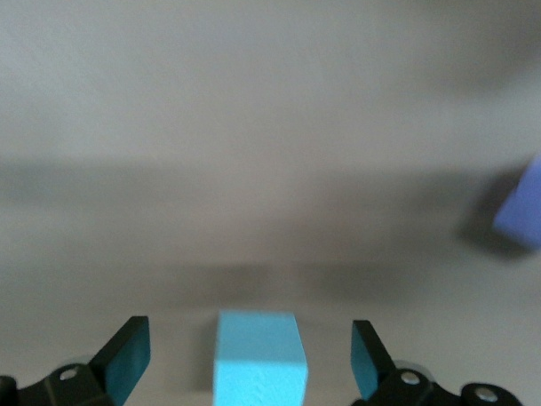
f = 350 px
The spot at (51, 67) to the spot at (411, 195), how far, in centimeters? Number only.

26.2

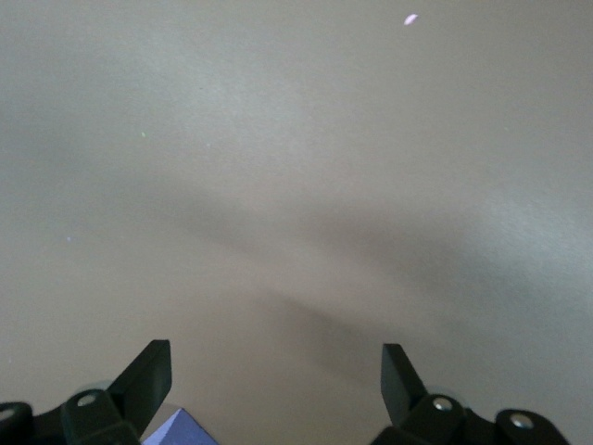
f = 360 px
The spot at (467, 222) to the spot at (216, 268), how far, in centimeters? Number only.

19.1

